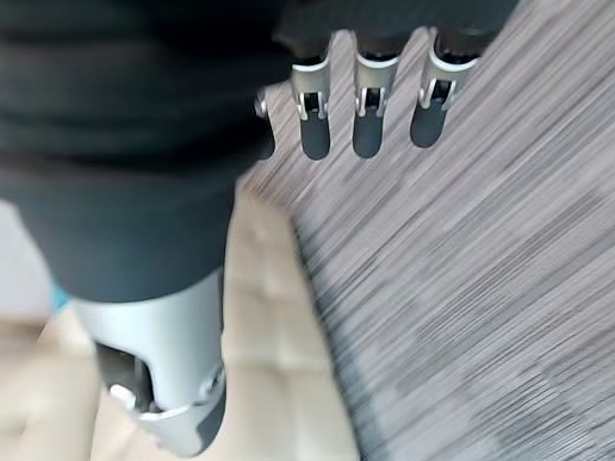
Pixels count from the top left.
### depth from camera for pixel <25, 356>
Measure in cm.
100.1 centimeters.

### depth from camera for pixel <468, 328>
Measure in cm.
72.1 centimeters.

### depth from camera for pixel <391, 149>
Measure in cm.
102.3 centimeters.

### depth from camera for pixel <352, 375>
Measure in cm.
86.4 centimeters.

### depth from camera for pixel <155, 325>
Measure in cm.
6.0 centimeters.

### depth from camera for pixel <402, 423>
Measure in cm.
74.8 centimeters.

